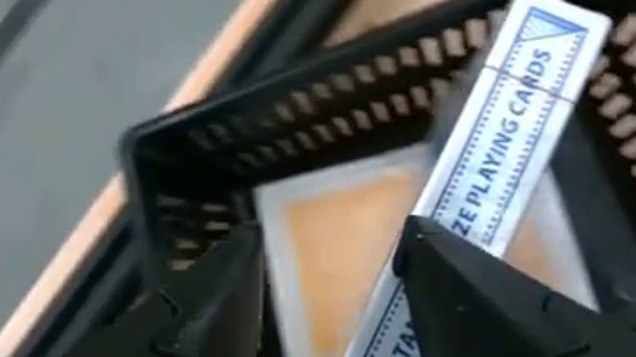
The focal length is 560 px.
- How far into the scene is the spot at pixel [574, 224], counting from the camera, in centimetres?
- 17.3 cm
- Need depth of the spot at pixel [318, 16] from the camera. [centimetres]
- 19.7 cm
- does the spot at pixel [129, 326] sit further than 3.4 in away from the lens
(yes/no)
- no
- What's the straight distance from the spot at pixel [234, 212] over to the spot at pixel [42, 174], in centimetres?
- 99.5 cm
